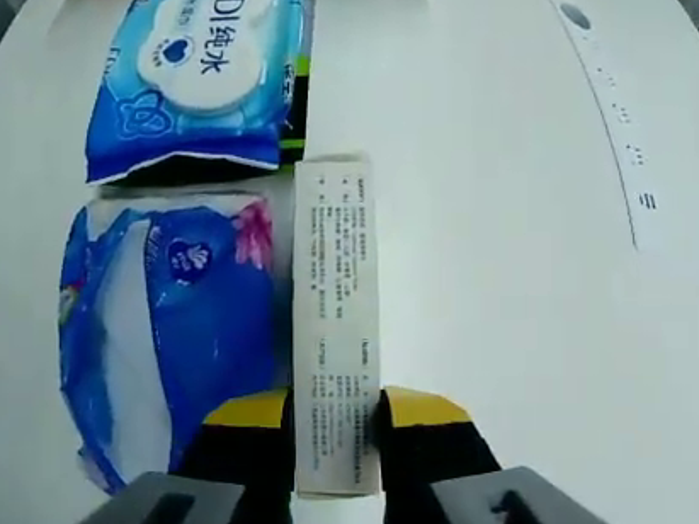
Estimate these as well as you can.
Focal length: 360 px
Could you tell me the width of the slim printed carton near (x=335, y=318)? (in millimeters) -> roughly 27 millimeters
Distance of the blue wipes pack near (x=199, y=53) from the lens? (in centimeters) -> roughly 16.3 centimeters
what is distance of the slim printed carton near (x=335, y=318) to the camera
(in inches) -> roughly 4.4 inches
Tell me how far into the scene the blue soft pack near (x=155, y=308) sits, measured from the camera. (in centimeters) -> roughly 10.6 centimeters
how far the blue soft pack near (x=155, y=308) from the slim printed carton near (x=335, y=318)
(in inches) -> roughly 2.4 inches
